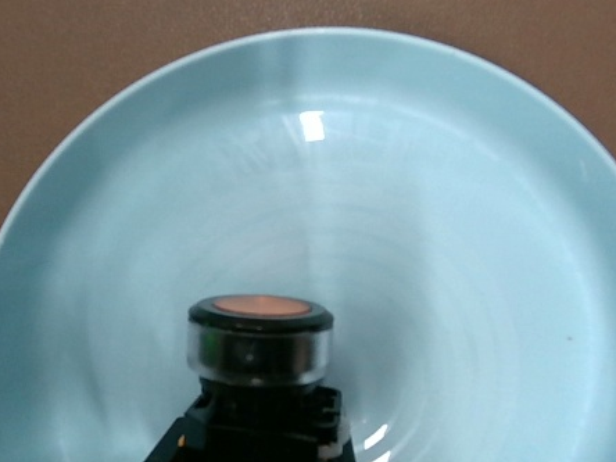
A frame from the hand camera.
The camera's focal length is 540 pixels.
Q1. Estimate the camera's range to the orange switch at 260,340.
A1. 12 cm

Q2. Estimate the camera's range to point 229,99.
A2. 14 cm

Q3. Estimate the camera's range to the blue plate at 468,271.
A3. 15 cm

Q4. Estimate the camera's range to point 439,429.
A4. 16 cm

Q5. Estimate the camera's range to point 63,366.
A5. 15 cm

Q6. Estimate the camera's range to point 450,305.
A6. 15 cm

